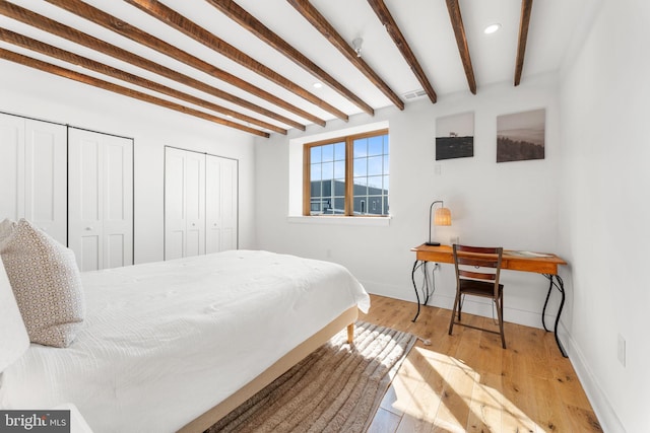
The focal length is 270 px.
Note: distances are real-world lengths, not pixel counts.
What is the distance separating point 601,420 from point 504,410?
47 centimetres

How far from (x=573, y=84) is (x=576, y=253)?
52.8 inches

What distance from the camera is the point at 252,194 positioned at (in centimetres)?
487

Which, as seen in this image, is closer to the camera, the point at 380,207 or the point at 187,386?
the point at 187,386

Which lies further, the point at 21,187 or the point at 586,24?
the point at 21,187

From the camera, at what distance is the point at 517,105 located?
2.72 meters

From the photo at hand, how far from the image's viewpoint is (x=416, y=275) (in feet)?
10.8

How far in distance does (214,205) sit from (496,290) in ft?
12.5

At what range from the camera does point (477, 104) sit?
9.55 ft

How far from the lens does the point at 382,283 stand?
3.57 metres

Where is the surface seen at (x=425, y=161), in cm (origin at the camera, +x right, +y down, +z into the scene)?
(120, -66, 324)

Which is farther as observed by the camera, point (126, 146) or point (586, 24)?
point (126, 146)

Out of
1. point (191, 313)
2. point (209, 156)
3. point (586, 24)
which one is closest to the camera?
point (191, 313)

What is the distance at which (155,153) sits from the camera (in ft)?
11.6

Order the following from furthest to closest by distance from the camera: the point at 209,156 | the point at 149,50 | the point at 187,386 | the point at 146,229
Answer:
the point at 209,156
the point at 146,229
the point at 149,50
the point at 187,386

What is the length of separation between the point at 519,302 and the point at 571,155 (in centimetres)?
146

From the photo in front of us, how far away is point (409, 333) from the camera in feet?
8.15

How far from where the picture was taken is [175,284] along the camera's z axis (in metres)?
1.69

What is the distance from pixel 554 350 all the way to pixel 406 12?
2806 millimetres

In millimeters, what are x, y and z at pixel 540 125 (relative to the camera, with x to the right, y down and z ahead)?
(2086, -883, 2617)

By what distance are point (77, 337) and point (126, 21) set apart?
2042 millimetres

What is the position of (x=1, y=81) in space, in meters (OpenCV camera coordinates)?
(-2.92, -1.22, 2.45)

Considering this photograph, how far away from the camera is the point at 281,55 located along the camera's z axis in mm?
2324
